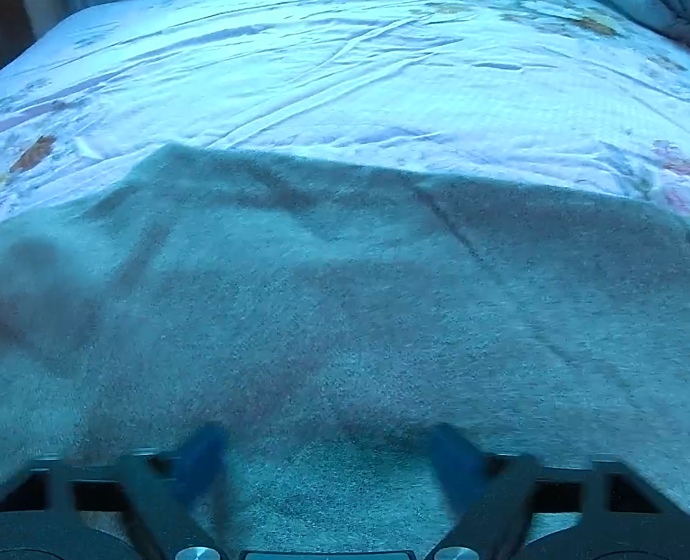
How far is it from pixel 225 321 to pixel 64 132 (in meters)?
0.37

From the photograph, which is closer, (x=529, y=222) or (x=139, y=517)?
(x=139, y=517)

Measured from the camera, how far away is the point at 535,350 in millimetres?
167

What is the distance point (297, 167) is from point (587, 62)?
1.397 feet

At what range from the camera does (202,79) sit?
41.0 centimetres

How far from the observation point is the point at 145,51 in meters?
0.53

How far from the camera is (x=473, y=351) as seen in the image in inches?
6.63

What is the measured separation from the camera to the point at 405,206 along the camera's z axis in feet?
0.73

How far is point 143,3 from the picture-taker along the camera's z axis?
923mm

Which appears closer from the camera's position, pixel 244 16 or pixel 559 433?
pixel 559 433

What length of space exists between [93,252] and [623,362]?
26.1 cm

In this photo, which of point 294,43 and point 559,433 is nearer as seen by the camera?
point 559,433

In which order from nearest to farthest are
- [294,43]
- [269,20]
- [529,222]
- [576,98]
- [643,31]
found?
[529,222] → [576,98] → [294,43] → [269,20] → [643,31]

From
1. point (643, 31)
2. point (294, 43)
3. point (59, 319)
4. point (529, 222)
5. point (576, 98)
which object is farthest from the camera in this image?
point (643, 31)

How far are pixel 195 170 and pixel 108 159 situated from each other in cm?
13.8

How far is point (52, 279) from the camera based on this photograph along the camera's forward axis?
0.19m

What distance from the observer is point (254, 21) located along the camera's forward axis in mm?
549

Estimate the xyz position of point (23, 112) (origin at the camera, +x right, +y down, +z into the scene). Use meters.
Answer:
(-0.439, -0.248, 0.461)

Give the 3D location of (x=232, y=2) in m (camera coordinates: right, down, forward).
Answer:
(-0.206, -0.541, 0.708)

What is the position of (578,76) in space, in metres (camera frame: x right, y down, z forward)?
(0.255, -0.228, 0.397)

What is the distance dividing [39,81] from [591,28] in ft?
3.01

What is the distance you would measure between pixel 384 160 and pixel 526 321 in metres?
0.15

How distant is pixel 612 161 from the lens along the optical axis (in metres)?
0.28
